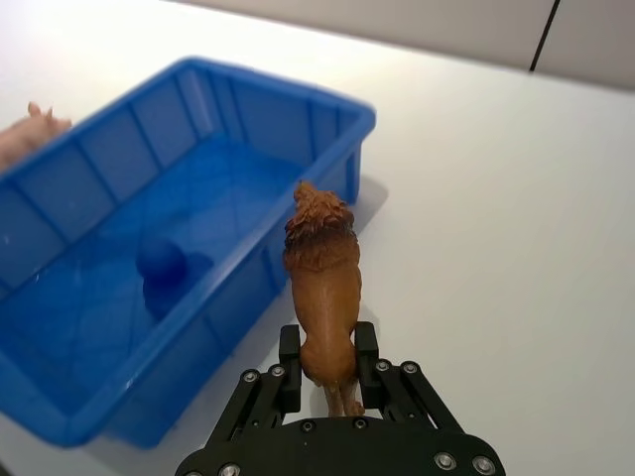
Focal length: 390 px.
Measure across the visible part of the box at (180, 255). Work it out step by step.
Actual span: about 17.9 cm
Edges: (46, 146), (257, 317)
Span in pixels = sqrt((257 - 46)^2 + (317 - 146)^2) = 272 px
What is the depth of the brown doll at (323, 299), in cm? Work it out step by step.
Actual span: about 2.9 cm
Edges: (293, 301), (360, 297)
Span in pixels = sqrt((360 - 293)^2 + (301 - 297)^2) = 67 px
Distance from the camera = focal length * actual span / span in pixels = 390 * 2.9 / 67 = 16.9 cm
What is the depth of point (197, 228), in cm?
29.5
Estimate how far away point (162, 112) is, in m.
0.31
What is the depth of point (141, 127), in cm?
30.3
